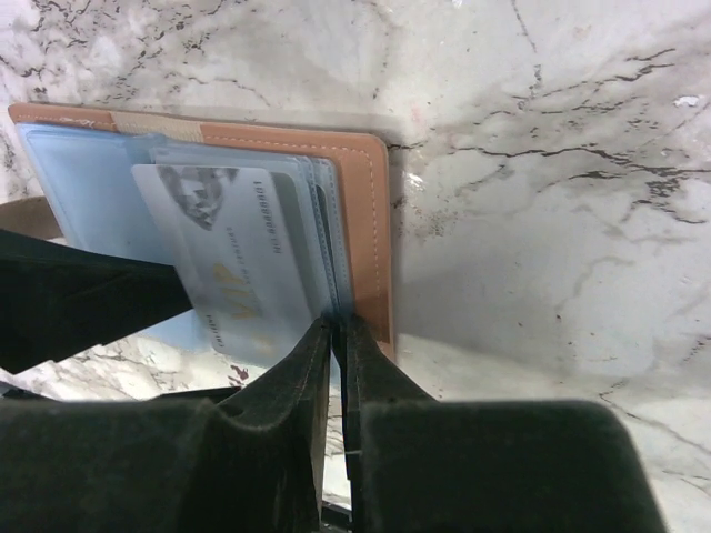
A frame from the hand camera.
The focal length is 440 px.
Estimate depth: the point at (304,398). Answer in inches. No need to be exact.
The depth is 3 in.

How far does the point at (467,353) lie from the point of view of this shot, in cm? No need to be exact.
About 14 cm from the camera.

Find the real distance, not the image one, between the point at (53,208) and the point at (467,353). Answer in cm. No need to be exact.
It comes to 18 cm.

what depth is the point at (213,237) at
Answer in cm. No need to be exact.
Its depth is about 14 cm.

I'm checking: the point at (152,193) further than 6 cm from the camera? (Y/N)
Y

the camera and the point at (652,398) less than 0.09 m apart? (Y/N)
N

